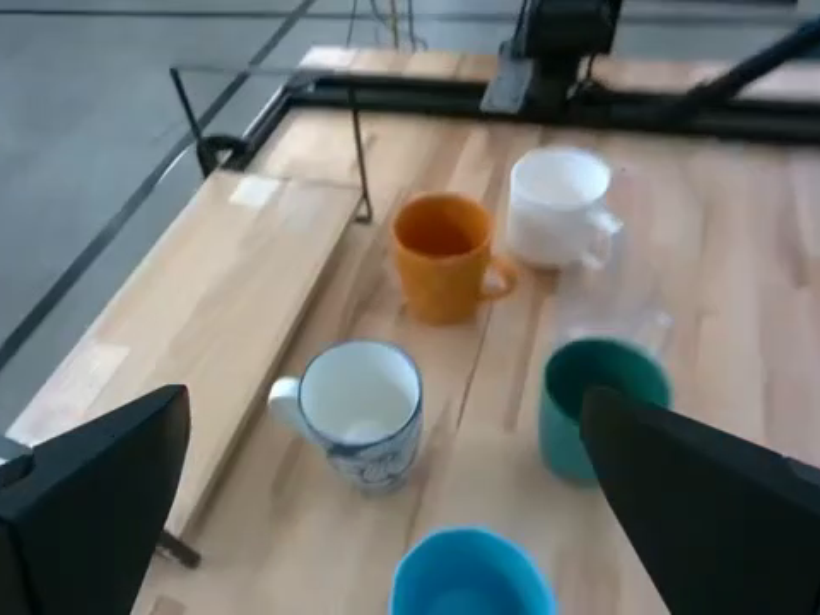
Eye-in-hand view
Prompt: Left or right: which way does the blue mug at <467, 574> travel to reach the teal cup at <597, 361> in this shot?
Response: Right.

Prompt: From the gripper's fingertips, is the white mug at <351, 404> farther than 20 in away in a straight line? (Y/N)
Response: N.

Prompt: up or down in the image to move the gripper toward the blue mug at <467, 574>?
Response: Down.

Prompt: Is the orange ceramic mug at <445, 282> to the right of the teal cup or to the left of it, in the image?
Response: Left.

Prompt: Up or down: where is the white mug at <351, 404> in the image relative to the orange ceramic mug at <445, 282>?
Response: Down.

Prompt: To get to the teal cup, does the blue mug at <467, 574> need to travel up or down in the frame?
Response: Up.

